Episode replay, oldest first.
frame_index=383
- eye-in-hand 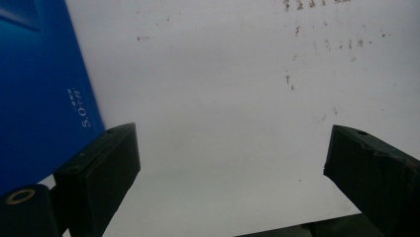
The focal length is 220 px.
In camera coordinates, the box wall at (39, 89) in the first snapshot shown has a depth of 13.5 cm.
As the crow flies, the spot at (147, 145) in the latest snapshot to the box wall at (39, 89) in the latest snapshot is 10.3 cm.
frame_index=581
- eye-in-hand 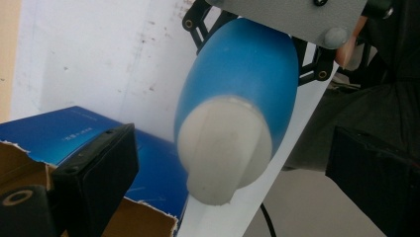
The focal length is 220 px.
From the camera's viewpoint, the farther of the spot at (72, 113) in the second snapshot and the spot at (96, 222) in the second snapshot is the spot at (72, 113) in the second snapshot.
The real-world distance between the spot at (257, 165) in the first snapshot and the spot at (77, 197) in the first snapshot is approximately 18.7 cm.
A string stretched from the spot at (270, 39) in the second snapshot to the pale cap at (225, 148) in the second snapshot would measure 6.5 cm.
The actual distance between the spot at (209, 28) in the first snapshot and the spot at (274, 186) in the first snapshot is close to 17.3 cm.
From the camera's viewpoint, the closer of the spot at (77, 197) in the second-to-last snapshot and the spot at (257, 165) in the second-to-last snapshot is the spot at (77, 197) in the second-to-last snapshot.
